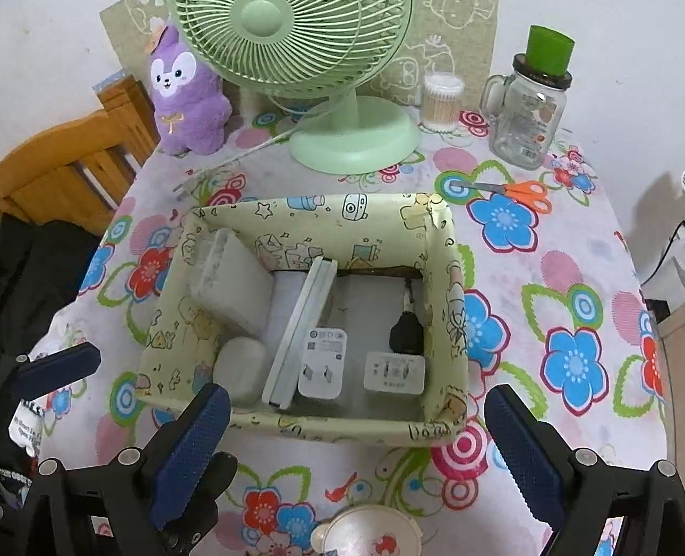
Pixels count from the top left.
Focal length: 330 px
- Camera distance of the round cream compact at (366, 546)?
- 17.9cm
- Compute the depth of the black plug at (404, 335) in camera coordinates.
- 26.0cm
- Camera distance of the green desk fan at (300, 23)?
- 19.1cm
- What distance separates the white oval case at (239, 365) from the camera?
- 24.5cm
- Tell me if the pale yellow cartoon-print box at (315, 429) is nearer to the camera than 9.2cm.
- No
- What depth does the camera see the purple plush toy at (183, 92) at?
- 36.3cm
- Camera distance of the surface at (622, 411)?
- 20.3cm
